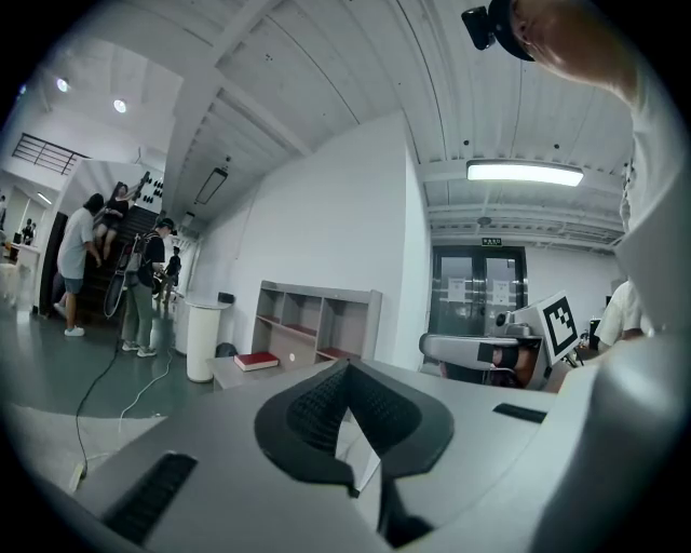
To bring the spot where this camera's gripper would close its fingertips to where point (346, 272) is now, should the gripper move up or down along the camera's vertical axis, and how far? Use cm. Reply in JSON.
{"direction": "up", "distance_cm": 7.4}

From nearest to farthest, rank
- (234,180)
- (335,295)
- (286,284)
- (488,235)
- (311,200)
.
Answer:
(335,295), (286,284), (311,200), (234,180), (488,235)

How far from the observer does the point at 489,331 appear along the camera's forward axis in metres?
2.46

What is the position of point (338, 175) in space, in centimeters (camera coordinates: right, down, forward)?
(-5.6, -84.5, 123.7)

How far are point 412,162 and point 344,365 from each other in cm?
166.0

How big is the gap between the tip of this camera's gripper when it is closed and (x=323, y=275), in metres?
0.95

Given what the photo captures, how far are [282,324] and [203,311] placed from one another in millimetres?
967

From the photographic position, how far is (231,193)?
8.668ft

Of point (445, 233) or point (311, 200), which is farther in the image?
point (445, 233)

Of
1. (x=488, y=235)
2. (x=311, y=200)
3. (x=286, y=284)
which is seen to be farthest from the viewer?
(x=488, y=235)

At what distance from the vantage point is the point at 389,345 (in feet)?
2.44

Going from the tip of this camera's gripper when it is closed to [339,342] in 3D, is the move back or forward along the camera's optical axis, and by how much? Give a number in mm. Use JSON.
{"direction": "forward", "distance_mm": 745}

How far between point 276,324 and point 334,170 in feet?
4.38

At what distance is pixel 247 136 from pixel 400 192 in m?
2.08

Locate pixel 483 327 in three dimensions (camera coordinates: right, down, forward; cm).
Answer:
(268.0, 100.4, 254.0)

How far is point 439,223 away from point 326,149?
2441mm

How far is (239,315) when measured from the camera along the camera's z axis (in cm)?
155.8

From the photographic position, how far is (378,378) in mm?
80

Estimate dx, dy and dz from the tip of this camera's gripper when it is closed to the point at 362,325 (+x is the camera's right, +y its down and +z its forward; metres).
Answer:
(0.080, 0.201, 0.705)

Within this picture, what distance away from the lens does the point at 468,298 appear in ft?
9.19

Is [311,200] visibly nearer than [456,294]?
Yes

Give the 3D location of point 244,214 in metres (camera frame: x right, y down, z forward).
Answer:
(-1.553, -0.958, 2.199)

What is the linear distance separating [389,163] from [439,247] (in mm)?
2906

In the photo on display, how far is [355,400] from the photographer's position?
0.09 meters

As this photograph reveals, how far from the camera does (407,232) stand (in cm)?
87.9

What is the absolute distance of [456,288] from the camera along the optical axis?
295.1 cm

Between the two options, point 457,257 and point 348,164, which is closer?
point 348,164
